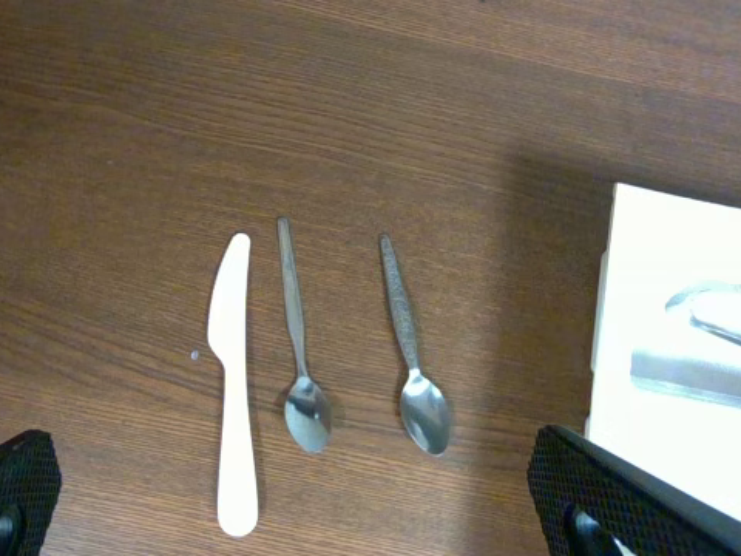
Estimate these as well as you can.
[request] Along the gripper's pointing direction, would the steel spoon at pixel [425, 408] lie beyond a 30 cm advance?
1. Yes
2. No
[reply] 2. No
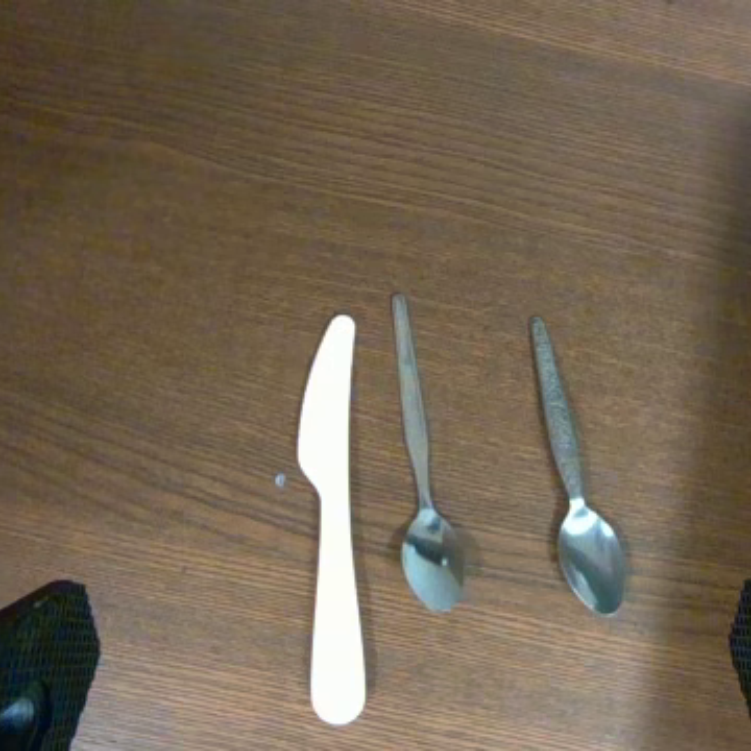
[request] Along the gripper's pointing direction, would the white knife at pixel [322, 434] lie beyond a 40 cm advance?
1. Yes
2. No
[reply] 2. No
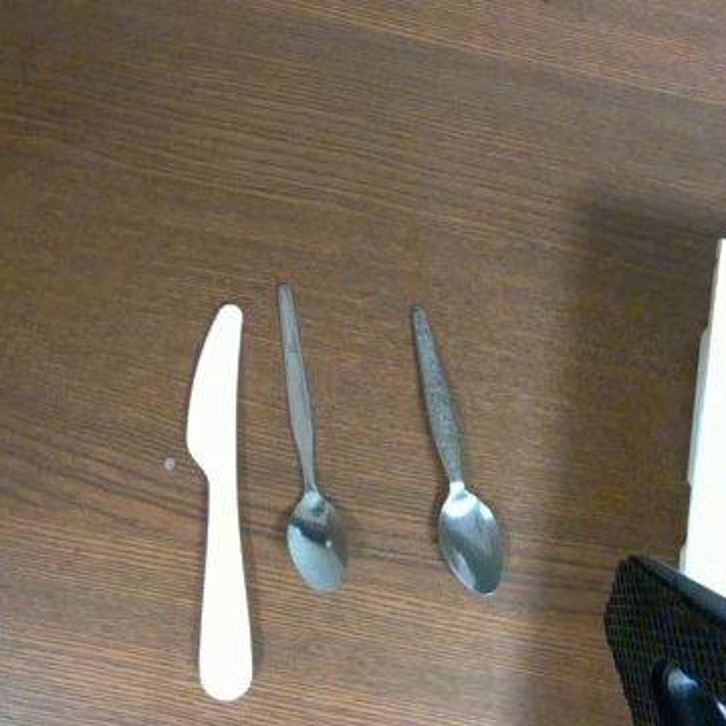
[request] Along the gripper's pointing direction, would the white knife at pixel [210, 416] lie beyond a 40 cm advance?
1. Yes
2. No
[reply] 2. No
